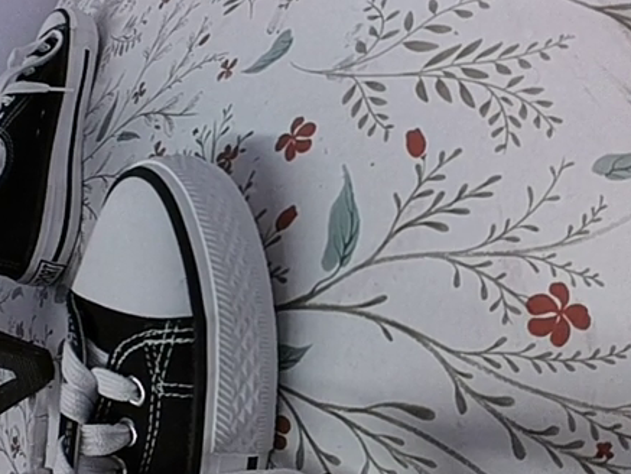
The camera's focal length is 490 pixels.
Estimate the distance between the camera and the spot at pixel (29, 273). Approximately 24.9 cm
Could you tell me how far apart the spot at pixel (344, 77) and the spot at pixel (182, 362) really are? Approximately 10.5 cm
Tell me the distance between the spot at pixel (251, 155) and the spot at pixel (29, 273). Approximately 16.4 cm
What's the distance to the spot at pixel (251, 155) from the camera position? Approximately 18.1 cm
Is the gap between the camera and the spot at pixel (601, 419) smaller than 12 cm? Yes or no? Yes
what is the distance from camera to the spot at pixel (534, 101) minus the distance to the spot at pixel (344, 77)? Approximately -4.6 cm
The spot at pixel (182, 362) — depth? Approximately 12.6 cm
